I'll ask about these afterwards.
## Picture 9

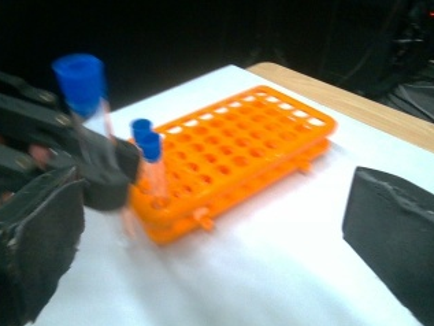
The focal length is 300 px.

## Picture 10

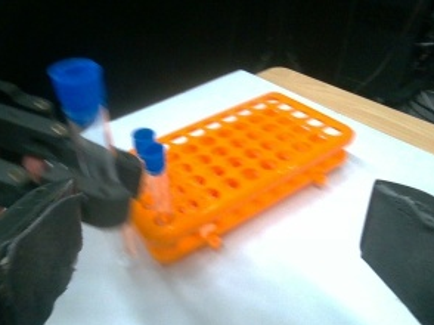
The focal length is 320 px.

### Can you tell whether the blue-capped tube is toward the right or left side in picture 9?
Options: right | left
left

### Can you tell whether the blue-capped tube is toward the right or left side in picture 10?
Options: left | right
left

